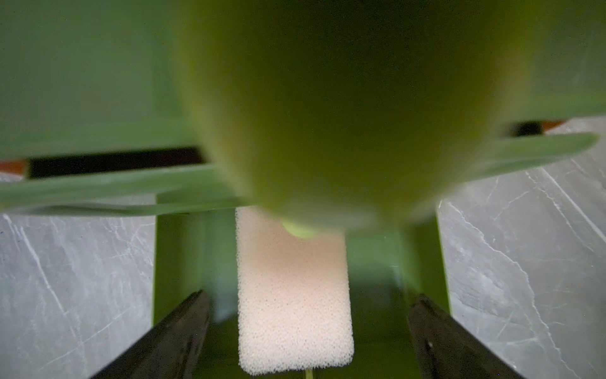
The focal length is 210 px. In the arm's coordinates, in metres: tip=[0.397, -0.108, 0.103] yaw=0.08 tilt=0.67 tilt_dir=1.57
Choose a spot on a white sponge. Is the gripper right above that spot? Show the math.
White sponge: at (295, 334)
Where the gripper would land: (297, 266)
Gap right in the image ≈ -0.003 m
Gap up in the image ≈ -0.032 m
Image right, in the arm's axes = (cos(yaw), sin(yaw)) = (cos(0.08), sin(0.08)) = (0.997, 0.080)
Image up, in the arm's axes = (-sin(yaw), cos(yaw)) = (-0.080, 0.997)
Move = gap right · image right + gap up · image up = -0.003 · (0.997, 0.080) + (-0.032) · (-0.080, 0.997) = (0.000, -0.032) m
Goal = tip + move = (0.397, -0.108) + (0.000, -0.032) = (0.397, -0.140) m
Length of the move = √(0.000² + (-0.032)²) = 0.032 m
Lined up (within 0.02 m)? 0.032 ≥ 0.02, so no
